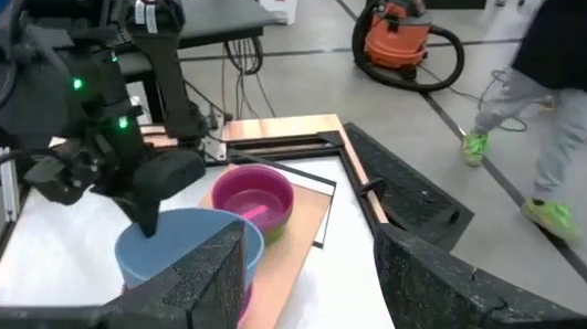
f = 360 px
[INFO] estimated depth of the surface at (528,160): 2.5 metres
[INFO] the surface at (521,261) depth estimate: 1.9 metres
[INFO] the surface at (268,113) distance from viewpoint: 2.9 metres
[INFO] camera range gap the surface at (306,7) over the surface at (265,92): 1.5 metres
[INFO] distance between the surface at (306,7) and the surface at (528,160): 3.3 metres
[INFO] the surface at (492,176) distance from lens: 2.4 metres
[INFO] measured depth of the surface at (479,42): 4.1 metres
